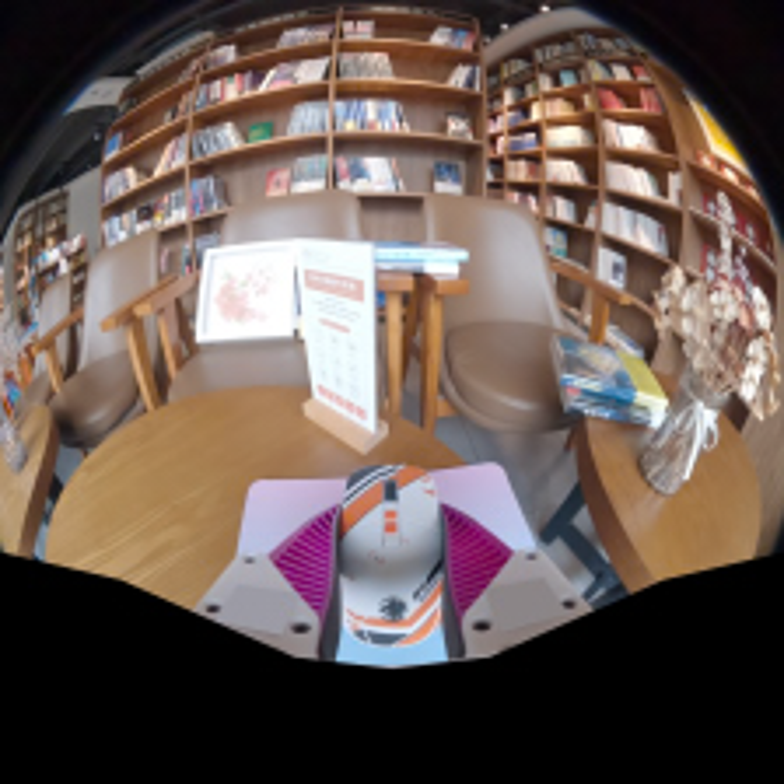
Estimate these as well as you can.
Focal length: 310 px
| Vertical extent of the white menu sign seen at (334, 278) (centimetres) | 20.3 |
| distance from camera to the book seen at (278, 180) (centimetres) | 142.6 |
